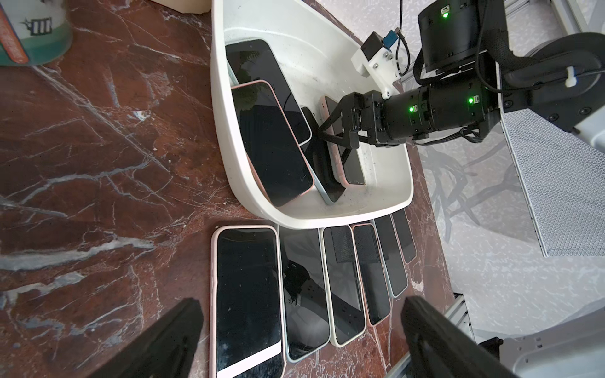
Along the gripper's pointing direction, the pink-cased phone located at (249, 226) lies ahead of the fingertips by 13 centimeters.
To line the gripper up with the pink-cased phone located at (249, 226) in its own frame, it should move 6 centimeters to the left and 5 centimeters down.
